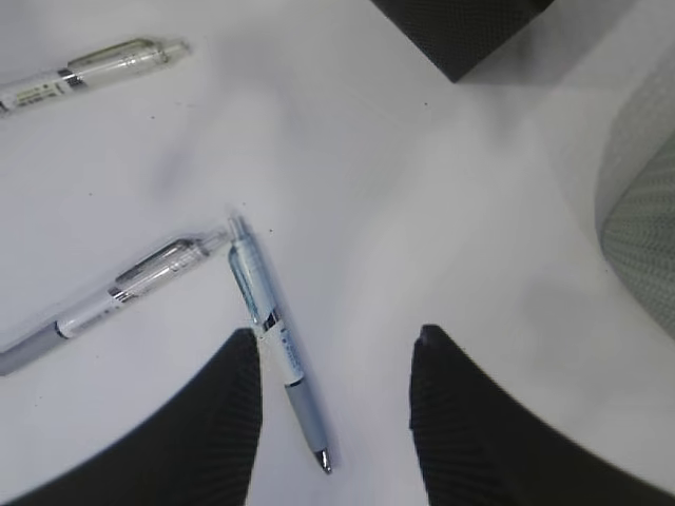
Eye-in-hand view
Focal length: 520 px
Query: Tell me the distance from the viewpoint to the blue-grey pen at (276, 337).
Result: 27.5 cm.
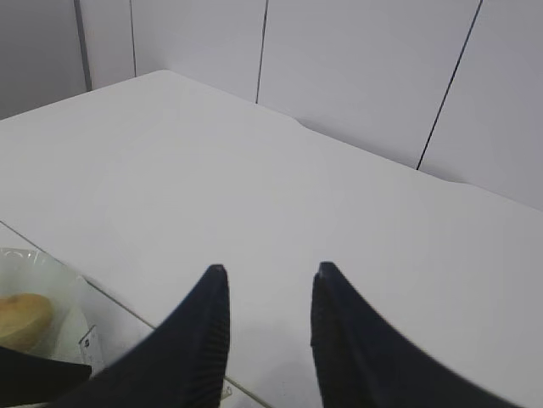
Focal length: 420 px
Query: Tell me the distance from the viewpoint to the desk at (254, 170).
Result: 77.1 cm.
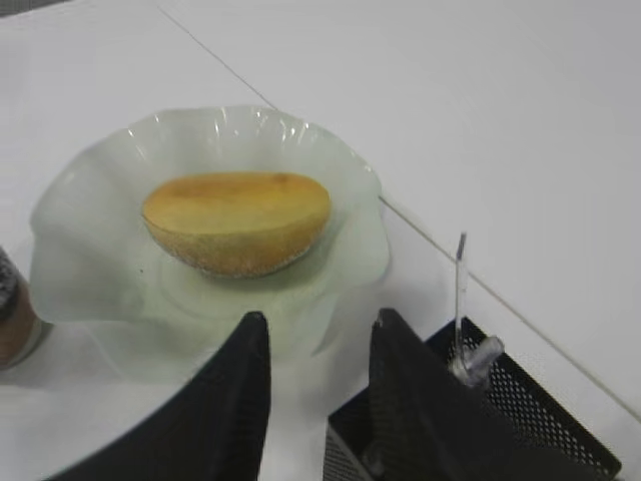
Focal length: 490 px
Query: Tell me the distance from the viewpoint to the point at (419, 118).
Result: 47.1 cm.
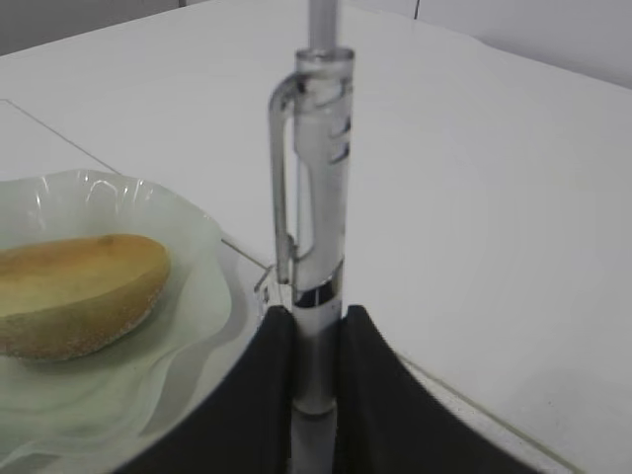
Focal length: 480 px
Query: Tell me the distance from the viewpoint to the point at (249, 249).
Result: 38.3 cm.
